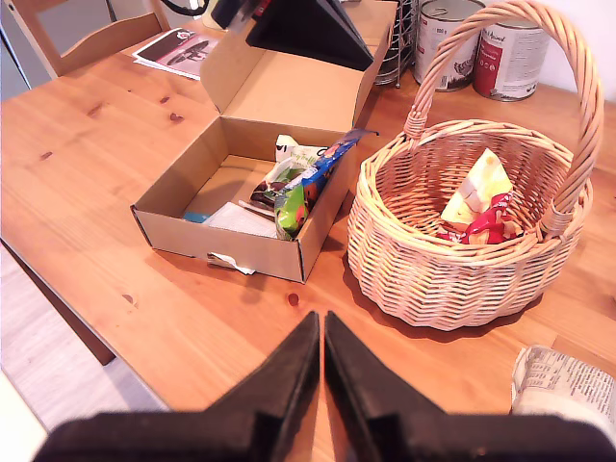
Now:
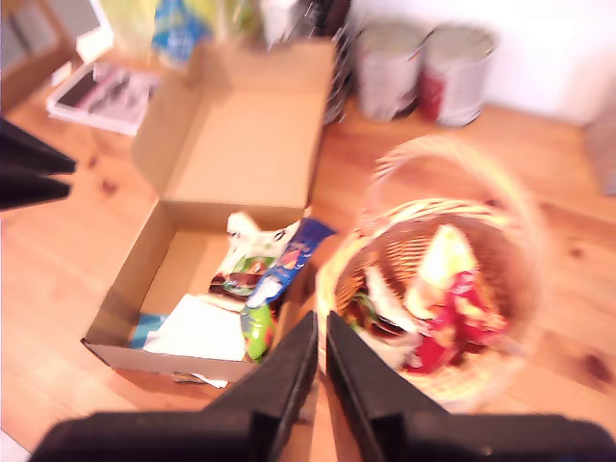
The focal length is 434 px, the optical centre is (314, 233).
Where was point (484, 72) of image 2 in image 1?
[543, 43]
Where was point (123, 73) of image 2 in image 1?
[203, 38]
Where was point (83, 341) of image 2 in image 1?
[132, 207]
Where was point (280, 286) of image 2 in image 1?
[320, 169]
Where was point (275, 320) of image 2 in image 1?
[308, 210]
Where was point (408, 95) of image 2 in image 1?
[465, 65]
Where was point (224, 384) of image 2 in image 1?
[252, 271]
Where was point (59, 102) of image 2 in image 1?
[144, 54]
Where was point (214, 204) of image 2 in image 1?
[267, 124]
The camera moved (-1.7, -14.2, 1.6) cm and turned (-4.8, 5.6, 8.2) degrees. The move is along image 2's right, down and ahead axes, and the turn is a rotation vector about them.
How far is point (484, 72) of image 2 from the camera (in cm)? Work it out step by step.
In image 1: (543, 43)
Lens distortion: small
Without the rotation = (543, 43) rotated by (4.8, -5.6, -8.2) degrees = (469, -21)
Disparity in y = -21 - 72 = -93 px
Pixels from centre = -21 - 233 = -254 px
Depth = (focal length * move down - pixels from centre * move ahead) / disparity = (434 * (-14.2) - (-254) * 1.6) / (-93) = (-6162.8 - (-406.4)) / (-93) = -5756.4 / (-93) = 61.9 cm
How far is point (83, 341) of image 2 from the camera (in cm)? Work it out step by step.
In image 1: (132, 207)
Lens distortion: small
Without the rotation = (132, 207) rotated by (4.8, -5.6, -8.2) degrees = (74, 199)
Disparity in y = 199 - 341 = -142 px
Pixels from centre = 199 - 233 = -34 px
Depth = (focal length * move down - pixels from centre * move ahead) / disparity = (434 * (-14.2) - (-34) * 1.6) / (-142) = (-6162.8 - (-54.4)) / (-142) = -6108.4 / (-142) = 43.0 cm
